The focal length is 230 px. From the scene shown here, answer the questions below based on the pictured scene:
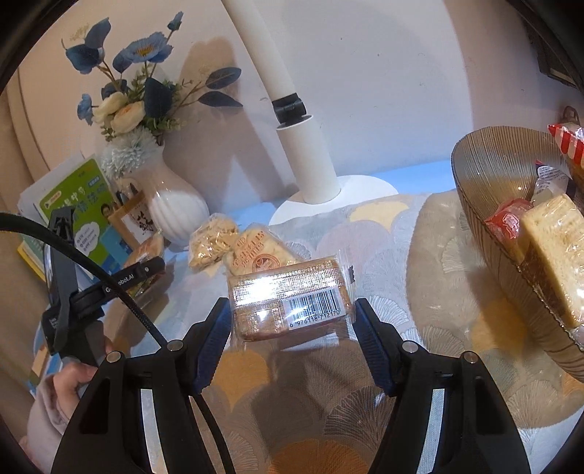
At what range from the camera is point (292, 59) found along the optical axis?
0.213 meters

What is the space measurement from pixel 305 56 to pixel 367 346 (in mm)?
307

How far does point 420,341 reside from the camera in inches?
4.56

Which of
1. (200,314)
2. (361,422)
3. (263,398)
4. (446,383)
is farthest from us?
(200,314)

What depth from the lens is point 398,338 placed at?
75 mm

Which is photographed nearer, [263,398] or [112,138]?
[263,398]

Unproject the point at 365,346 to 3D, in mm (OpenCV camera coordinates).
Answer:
(33, 46, 89)

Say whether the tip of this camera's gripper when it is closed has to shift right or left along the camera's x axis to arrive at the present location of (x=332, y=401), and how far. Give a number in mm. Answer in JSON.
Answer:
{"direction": "right", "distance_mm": 24}

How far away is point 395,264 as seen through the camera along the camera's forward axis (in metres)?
0.160

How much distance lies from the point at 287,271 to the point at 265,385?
8.3 cm

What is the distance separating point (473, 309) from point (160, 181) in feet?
1.288

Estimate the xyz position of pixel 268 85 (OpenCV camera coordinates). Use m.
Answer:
(-0.024, -0.167, 0.192)

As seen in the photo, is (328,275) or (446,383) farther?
(328,275)

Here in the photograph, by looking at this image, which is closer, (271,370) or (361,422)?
(361,422)

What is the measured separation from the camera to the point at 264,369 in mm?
140

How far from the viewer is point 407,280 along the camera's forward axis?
148 mm

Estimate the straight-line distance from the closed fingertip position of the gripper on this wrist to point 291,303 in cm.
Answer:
1.5

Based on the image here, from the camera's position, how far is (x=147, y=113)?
0.679ft

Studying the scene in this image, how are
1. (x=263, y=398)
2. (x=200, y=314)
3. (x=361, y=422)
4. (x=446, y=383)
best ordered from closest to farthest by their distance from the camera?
(x=446, y=383) → (x=361, y=422) → (x=263, y=398) → (x=200, y=314)

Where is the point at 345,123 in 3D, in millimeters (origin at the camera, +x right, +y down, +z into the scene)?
(73, -163, 266)

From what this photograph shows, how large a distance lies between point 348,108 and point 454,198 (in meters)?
0.178

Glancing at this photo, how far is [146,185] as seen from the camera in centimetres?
28.1

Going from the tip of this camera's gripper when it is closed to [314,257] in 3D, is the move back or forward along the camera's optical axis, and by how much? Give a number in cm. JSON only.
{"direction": "forward", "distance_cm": 5.8}

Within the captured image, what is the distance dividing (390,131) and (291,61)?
164 mm

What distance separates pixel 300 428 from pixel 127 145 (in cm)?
34.1

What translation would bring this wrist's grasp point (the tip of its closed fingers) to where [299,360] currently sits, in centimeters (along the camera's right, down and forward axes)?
(0.5, 4.3, 0.8)

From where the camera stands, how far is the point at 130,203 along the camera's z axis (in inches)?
13.12
